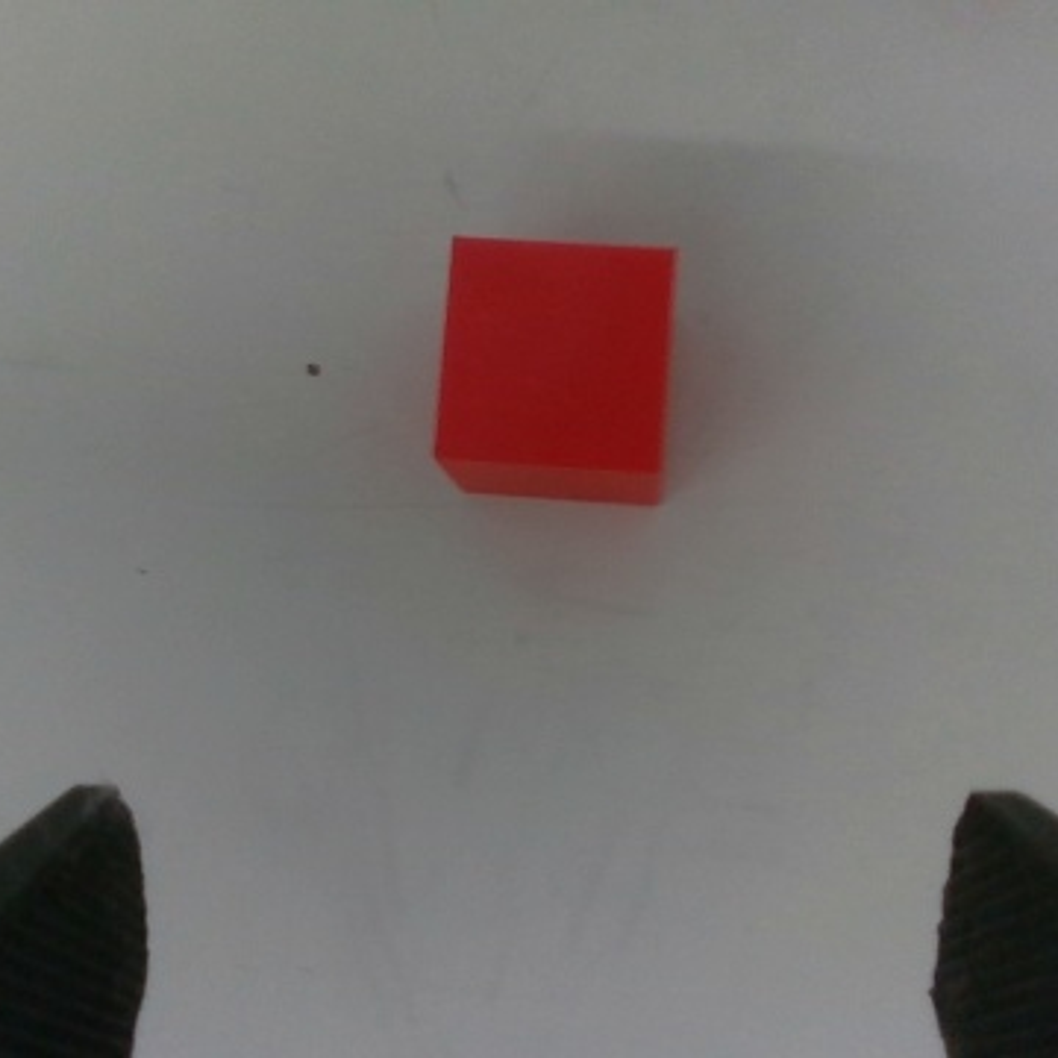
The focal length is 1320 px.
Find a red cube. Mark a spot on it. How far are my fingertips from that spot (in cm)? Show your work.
Where the fingertips would meet: at (532, 894), depth ≈ 11.9 cm
Red cube: at (553, 371), depth ≈ 27.7 cm
Ahead = object depth − fingertip depth = 27.7 − 11.9 = 15.8 cm
Right of the fingertips ≈ 1.4 cm
Down from the fingertips ≈ -6.6 cm
Total distance = √(ahead² + right² + down²) = √(15.8² + 1.4² + (-6.6)²) = 17.2 cm
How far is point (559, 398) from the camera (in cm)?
27.6
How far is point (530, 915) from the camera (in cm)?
31.1
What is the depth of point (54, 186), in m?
0.348
